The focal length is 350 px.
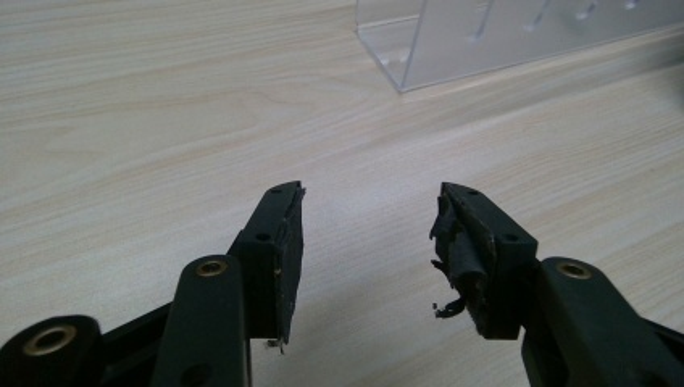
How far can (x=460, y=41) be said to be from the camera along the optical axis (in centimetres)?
17.9

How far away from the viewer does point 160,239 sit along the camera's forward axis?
0.142 m

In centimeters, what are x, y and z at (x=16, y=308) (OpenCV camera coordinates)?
(-11.6, 4.1, 12.4)

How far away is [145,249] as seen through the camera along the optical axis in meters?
0.139

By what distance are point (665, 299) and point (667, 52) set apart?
193mm

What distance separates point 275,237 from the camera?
75 millimetres

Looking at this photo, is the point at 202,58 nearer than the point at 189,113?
No

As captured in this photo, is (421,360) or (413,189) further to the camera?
(413,189)

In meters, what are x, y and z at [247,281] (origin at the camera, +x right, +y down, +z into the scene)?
(-0.020, 0.019, 0.074)

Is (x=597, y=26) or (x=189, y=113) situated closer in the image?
(x=189, y=113)

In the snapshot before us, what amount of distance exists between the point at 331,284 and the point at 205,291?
0.257 ft

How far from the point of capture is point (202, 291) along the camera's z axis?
0.208ft

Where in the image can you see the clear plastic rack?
(518,36)

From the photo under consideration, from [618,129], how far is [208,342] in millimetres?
233

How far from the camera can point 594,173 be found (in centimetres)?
17.6

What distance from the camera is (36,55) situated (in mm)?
196

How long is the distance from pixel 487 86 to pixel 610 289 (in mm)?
171

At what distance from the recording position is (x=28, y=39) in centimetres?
20.3
